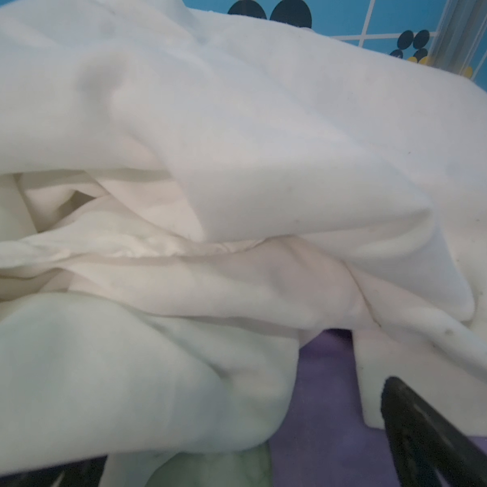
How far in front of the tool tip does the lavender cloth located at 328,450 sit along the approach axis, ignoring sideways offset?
0.7 centimetres
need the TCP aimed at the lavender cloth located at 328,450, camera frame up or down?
Down
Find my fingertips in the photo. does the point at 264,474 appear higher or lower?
Lower
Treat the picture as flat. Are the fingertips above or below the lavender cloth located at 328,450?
Above
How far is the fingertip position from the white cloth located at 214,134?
7.9 centimetres
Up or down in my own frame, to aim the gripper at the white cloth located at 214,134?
Up
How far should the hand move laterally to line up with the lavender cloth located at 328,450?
3.8 centimetres right
